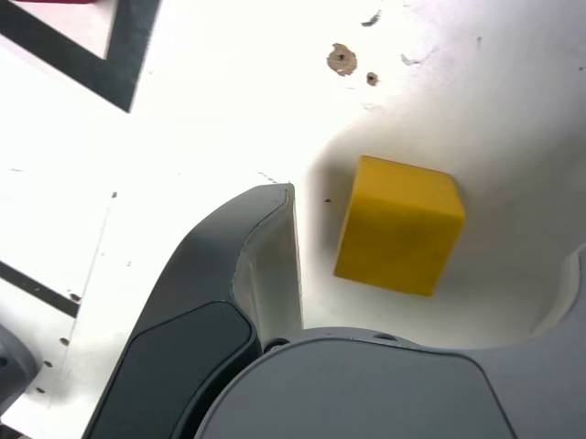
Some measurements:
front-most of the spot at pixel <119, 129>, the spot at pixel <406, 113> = spot at pixel <406, 113>
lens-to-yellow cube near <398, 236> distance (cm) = 13.3
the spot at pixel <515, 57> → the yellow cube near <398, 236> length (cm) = 7.9
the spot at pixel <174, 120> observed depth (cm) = 17.4
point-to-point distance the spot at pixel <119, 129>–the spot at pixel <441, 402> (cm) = 18.8
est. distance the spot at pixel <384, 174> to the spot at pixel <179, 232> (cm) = 12.4
